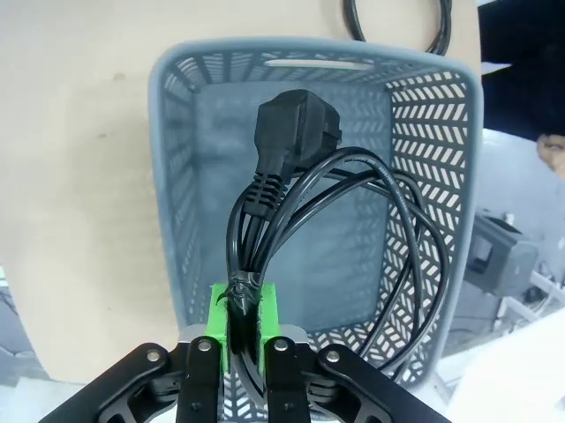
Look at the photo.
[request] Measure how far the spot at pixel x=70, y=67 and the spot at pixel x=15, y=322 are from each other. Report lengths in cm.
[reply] 165.1 cm
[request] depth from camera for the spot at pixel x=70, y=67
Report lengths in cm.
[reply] 23.7 cm
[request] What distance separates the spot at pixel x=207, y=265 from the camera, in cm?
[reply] 32.1 cm
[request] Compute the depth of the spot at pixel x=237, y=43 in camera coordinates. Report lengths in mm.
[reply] 156 mm
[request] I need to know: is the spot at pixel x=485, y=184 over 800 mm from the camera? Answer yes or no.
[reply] yes
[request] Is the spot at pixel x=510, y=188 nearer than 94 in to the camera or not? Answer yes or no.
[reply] yes
